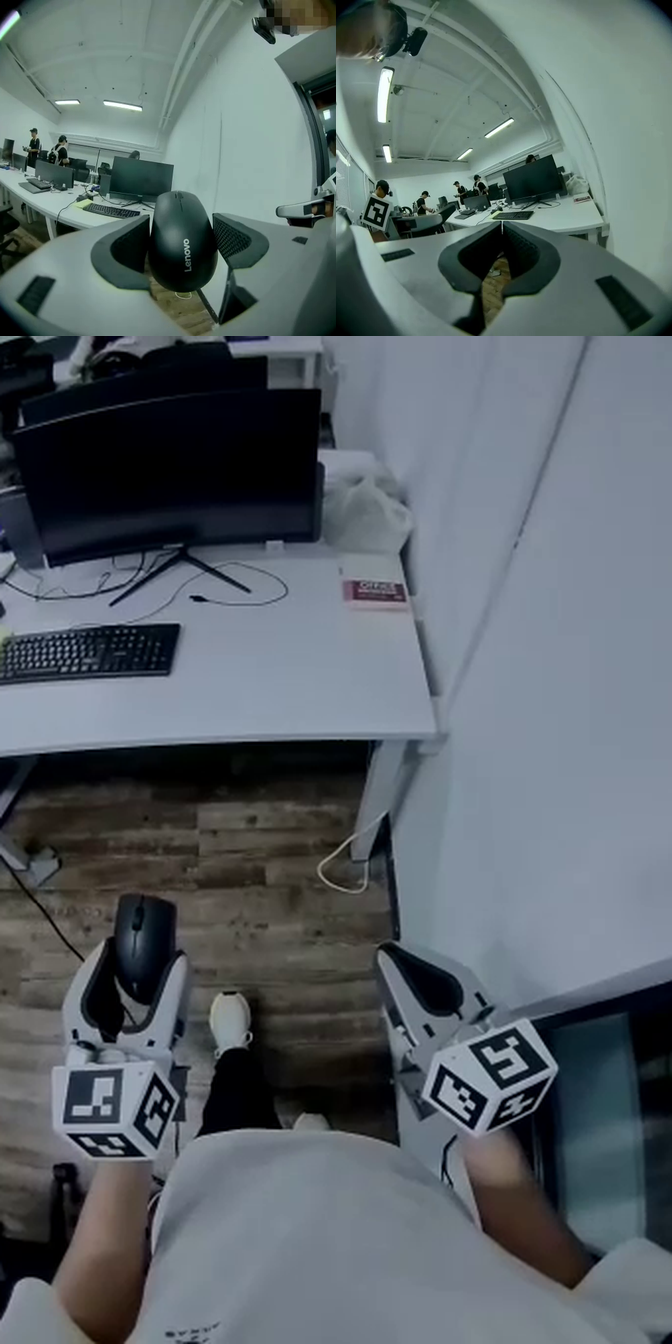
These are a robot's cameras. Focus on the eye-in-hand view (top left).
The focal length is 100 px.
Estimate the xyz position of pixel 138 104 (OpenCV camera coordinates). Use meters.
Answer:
(-1.051, -2.185, 3.042)

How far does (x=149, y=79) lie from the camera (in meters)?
2.137

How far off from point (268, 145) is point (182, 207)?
1.750ft

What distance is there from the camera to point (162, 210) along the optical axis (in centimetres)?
9.7

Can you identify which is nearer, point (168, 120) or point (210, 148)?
point (210, 148)

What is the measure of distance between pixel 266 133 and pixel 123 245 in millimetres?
625

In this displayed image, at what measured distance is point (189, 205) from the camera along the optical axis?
0.318ft

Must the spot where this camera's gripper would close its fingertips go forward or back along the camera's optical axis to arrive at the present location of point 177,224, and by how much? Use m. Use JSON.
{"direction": "back", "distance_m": 0.028}

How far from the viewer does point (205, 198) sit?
2.651 feet

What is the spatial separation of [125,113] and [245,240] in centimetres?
449.5

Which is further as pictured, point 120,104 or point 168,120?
point 168,120

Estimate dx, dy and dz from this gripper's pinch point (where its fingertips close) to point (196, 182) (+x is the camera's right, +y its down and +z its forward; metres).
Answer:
(0.285, 0.102, 0.927)

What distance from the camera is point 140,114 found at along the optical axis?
11.781 ft

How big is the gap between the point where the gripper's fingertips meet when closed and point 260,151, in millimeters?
526

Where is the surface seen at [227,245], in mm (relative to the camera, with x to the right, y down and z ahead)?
(46, 64, 59)

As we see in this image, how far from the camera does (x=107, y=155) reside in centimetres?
388.0

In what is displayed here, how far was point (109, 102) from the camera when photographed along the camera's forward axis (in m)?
2.378

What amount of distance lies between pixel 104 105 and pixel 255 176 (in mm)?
4726

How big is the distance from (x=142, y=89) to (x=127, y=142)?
6.329 feet

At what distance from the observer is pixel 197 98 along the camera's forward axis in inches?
58.33

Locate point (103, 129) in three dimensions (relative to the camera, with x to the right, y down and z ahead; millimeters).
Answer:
(-2584, -1493, 3500)

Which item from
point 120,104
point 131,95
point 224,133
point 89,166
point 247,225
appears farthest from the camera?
point 89,166

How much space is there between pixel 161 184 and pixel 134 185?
264 millimetres

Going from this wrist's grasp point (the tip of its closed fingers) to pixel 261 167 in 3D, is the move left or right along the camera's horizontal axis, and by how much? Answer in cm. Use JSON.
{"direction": "right", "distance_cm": 42.4}

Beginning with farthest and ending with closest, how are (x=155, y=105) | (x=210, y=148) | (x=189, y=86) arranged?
(x=155, y=105)
(x=189, y=86)
(x=210, y=148)

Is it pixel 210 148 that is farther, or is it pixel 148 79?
pixel 148 79

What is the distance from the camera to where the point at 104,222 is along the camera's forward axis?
52.7cm
